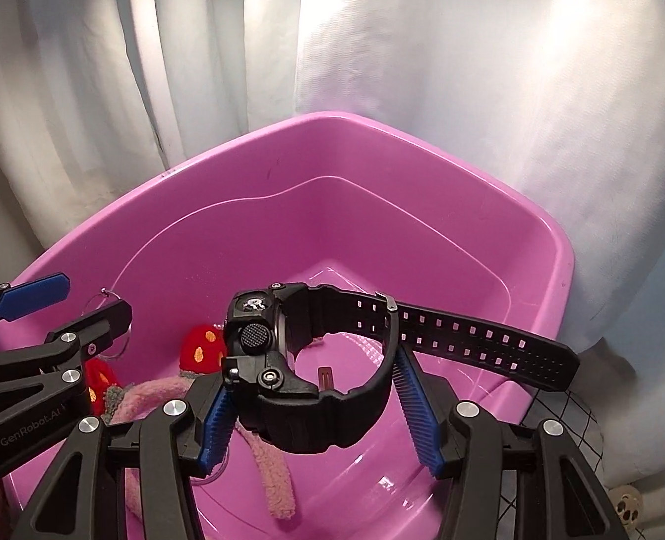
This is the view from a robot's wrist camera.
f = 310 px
> Can you estimate how far the black watch near 317,362 is from the pink tub near 420,159? (Unit: centimeters) Reply in plain English.
Measured in 3D, the distance from the pink tub near 420,159 to the black watch near 317,362 is 21.2 centimetres.
> Can you estimate how far the point at 570,383 is from the point at 417,136? (Unit: centimeters) Reply in plain English.
Measured in 3D, the distance from the point at 417,136 to the point at 570,383 is 26.6 centimetres.
> Can you estimate how far the point at 359,178 is from the point at 538,92? (Unit: centimeters) Reply in plain English.
Measured in 3D, the distance from the point at 538,92 to the point at 359,178 is 17.9 centimetres.
> Can you estimate how far the point at 167,105 is from the point at 198,281? (Unit: centimeters) Reply in plain English.
Measured in 3D, the distance from the point at 198,281 to the point at 167,105 is 24.1 centimetres.
